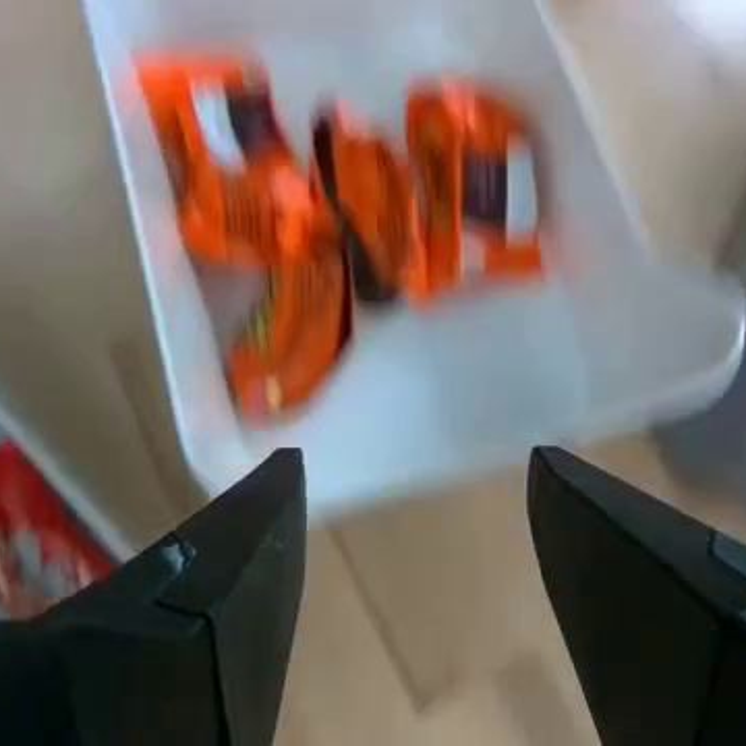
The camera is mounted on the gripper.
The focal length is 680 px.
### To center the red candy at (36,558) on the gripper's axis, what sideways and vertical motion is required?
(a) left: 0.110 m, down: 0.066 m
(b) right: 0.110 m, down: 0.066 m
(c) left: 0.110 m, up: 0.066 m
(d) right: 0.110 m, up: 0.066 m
a

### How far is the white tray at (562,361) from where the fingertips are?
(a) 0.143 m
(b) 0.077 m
a

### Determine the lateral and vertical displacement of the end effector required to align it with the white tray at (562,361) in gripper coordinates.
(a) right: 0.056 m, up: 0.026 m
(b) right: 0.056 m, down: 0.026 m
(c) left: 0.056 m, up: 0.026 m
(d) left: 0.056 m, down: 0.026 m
b

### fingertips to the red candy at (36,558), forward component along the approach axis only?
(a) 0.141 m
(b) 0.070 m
b

